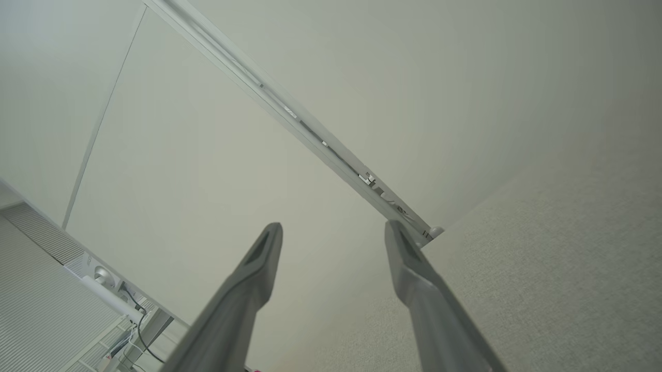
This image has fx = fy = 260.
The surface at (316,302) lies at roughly 87.3 centimetres from the camera.
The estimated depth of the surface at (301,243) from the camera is 81.2 centimetres.
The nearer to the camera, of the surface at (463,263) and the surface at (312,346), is the surface at (463,263).
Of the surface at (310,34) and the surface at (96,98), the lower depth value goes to the surface at (310,34).
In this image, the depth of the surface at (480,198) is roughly 67.7 centimetres.
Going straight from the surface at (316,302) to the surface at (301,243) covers 23.1 centimetres.
